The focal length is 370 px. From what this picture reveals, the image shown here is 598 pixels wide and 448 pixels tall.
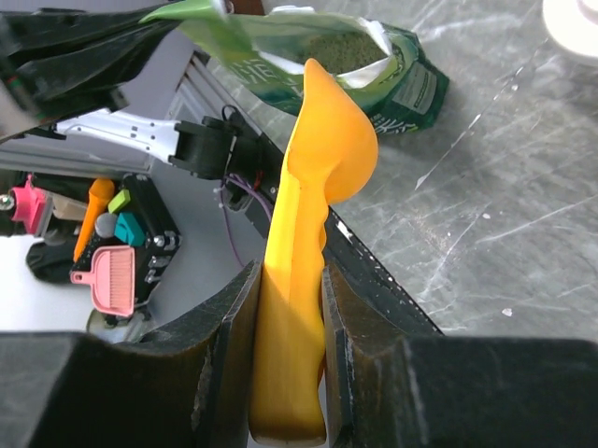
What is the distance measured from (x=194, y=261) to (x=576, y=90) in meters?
0.652

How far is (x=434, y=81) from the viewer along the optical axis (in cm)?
39.6

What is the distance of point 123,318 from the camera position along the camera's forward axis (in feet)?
2.712

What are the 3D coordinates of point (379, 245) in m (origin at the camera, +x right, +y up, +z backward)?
(0.098, -0.031, -0.491)

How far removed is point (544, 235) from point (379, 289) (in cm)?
20.1

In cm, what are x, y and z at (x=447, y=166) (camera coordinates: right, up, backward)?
(16.9, 6.7, -43.9)

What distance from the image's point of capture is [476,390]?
3.1 cm

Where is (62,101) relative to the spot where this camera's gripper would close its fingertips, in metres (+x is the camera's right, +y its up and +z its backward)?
(-0.161, 0.101, -0.098)

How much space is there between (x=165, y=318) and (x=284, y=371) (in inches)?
30.41

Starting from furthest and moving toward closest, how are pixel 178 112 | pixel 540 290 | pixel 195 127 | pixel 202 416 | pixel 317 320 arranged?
pixel 178 112 → pixel 195 127 → pixel 540 290 → pixel 317 320 → pixel 202 416

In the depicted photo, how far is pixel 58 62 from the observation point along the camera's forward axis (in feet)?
0.776

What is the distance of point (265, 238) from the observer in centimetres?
61.6

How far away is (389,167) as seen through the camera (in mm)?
486

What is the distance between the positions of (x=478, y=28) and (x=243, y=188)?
0.392m

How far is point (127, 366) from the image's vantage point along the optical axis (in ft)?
0.136

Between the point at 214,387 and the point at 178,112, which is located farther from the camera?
the point at 178,112

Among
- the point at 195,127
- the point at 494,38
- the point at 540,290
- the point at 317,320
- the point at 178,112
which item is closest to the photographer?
the point at 317,320

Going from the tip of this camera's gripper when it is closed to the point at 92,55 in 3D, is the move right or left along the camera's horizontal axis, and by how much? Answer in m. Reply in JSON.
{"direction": "left", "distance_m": 0.143}

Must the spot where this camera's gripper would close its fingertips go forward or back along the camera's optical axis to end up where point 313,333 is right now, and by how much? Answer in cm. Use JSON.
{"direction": "back", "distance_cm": 3.6}

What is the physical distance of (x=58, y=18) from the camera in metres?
0.238

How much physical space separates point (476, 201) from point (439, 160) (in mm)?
66

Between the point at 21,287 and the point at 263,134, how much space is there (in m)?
2.531

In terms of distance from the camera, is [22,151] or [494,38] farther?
[22,151]

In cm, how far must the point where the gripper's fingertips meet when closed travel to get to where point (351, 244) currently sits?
37.4

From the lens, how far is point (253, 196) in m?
0.633

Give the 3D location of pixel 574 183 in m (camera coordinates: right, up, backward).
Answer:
(0.267, 0.039, -0.362)

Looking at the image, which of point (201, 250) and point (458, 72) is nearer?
point (458, 72)
